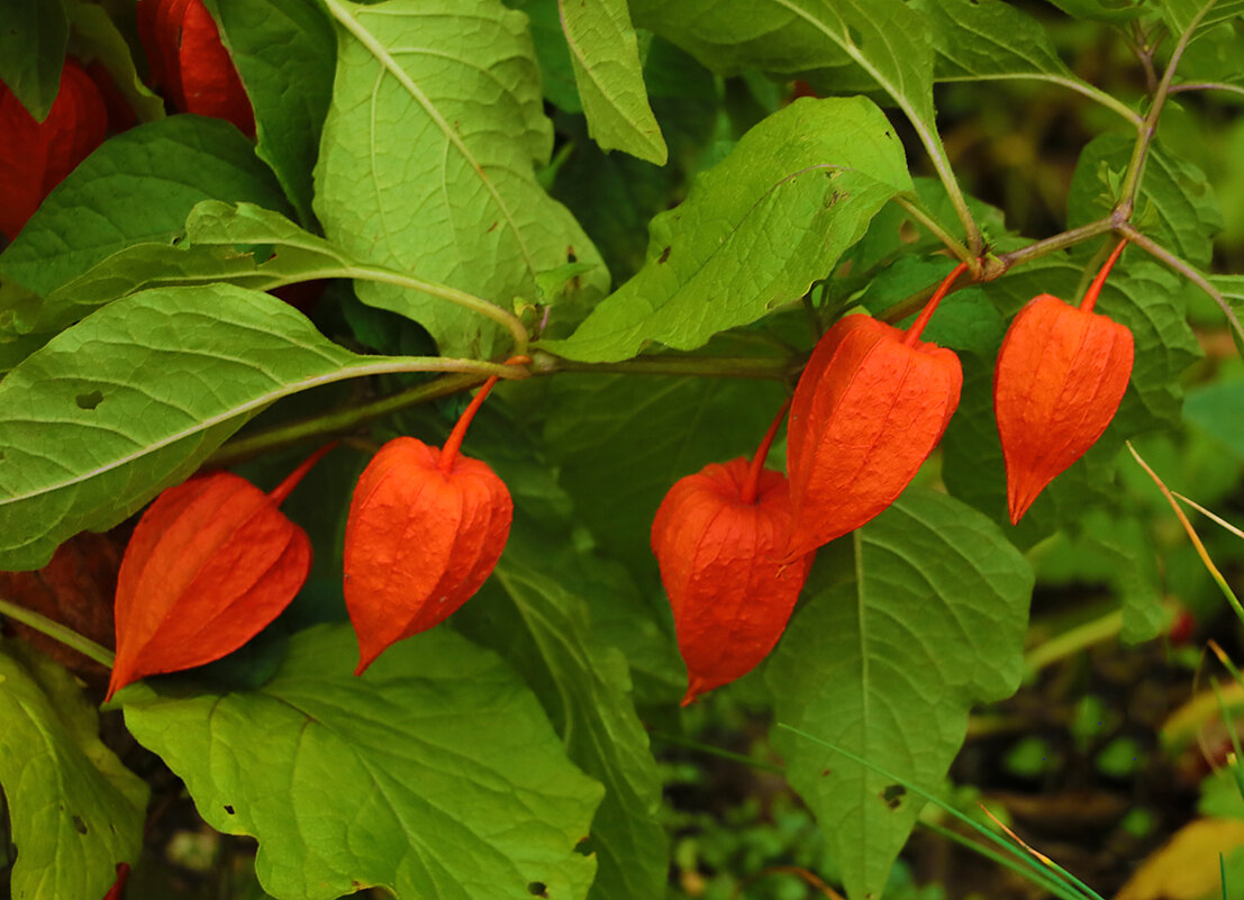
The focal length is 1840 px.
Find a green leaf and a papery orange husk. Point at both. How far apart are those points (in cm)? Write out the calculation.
Green leaf: at (752, 229), depth: about 35.2 cm
Papery orange husk: at (207, 573), depth: about 38.8 cm
Difference in the image plane: about 13.1 cm
Depth difference = 38.8 - 35.2 = 3.6 cm
Total distance = sqrt(difference in the image plane^2 + depth difference^2) = sqrt(13.1^2 + 3.6^2) = 13.6 cm
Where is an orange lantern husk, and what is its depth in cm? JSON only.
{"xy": [421, 536], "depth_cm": 36.4}
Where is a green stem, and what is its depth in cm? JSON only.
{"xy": [673, 365], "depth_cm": 39.2}
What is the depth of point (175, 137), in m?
0.408
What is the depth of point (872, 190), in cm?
34.1
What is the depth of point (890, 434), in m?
0.342
